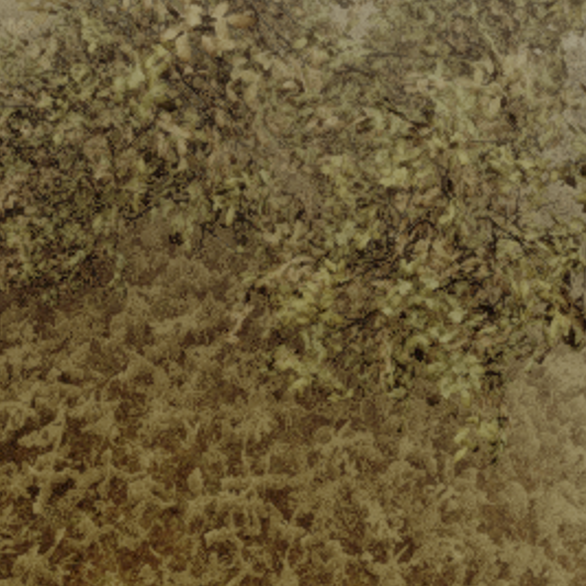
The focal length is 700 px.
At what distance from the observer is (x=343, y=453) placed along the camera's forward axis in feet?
27.8

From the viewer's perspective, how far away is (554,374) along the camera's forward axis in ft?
31.0

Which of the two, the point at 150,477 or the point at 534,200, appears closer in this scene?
the point at 534,200

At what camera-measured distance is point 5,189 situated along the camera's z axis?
692 cm

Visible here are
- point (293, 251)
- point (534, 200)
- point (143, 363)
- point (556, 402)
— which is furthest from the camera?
point (556, 402)

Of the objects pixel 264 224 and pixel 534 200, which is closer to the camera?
pixel 534 200

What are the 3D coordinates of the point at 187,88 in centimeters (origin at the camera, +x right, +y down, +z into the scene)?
(-101, -200, 663)

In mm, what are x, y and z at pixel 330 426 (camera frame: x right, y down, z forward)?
(484, 1523, 8872)

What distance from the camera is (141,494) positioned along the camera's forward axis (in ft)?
26.1

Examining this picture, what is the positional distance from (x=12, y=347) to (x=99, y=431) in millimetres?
1315

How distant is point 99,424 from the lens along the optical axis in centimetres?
812

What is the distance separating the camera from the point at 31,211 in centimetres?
734

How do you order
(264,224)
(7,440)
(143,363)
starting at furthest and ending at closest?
(143,363) > (7,440) > (264,224)

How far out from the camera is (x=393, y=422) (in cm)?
874

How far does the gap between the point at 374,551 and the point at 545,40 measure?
5665 mm

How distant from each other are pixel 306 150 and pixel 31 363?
3825mm

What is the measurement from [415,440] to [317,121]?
4030mm

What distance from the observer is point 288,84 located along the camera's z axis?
5.56 meters

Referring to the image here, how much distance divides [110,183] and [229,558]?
406cm

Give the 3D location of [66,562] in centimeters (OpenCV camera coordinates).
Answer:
(-216, 252, 763)

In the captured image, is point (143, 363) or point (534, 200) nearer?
point (534, 200)

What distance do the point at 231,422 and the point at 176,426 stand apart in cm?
62

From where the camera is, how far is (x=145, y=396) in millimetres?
8723
